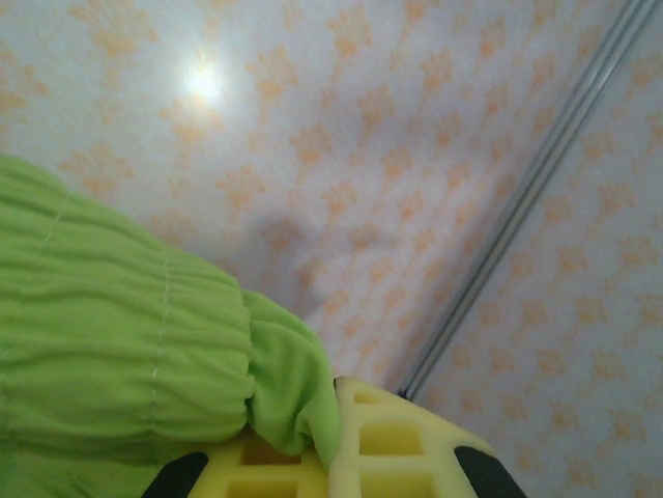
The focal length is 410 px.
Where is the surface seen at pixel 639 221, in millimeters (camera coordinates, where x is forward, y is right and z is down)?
(636, 494, -45)

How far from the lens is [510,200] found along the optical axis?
77.7 cm

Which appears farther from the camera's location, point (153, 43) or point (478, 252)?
point (478, 252)

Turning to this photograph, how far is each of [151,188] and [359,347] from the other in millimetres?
514

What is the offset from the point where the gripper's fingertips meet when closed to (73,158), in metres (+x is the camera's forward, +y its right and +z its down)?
(0.257, -0.221, -0.114)

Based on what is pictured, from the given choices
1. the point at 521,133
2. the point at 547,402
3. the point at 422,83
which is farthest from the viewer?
the point at 547,402

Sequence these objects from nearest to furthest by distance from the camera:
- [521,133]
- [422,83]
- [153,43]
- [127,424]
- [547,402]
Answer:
[127,424]
[153,43]
[422,83]
[521,133]
[547,402]

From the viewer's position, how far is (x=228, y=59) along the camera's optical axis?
14.74 inches

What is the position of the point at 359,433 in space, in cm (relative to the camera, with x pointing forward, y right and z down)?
(6.9, 0.6, 3.1)

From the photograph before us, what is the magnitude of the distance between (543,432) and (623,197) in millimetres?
443

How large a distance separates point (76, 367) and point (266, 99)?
39.1 centimetres

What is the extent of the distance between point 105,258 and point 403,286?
2.308ft

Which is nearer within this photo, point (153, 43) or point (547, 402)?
point (153, 43)

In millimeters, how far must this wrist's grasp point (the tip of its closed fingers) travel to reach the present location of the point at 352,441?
28

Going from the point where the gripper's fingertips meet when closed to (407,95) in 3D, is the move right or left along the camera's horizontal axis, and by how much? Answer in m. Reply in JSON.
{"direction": "right", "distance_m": 0.101}

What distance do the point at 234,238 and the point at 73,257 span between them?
1.387ft

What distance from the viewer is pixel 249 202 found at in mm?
474

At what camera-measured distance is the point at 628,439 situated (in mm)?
649

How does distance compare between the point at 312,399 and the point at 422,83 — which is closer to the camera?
the point at 312,399

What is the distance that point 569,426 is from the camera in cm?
71.8

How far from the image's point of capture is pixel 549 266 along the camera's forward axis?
745 mm

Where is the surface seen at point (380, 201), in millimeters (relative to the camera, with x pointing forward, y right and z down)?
(592, 79, -70)

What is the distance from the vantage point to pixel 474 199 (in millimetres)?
716

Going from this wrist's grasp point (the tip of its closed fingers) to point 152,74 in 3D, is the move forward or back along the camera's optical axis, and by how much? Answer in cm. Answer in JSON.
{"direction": "forward", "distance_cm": 25.4}

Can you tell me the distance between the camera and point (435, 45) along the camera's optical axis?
0.490 meters

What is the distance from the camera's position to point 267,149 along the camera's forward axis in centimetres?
44.8

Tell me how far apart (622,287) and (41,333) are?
31.17 inches
